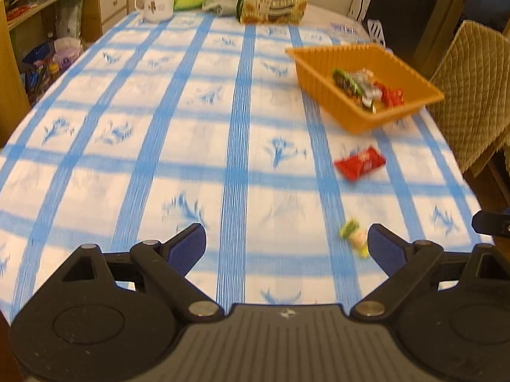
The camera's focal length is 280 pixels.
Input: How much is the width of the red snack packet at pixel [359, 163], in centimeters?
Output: 3.4 cm
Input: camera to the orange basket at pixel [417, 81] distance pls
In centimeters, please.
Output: 56.3 cm
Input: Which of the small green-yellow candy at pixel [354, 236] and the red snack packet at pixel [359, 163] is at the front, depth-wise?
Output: the small green-yellow candy
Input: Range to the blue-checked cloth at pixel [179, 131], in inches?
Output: 15.4 in
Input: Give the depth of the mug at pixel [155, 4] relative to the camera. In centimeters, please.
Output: 60.3 cm
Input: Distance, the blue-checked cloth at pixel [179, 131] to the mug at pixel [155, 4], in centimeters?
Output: 45.7 cm
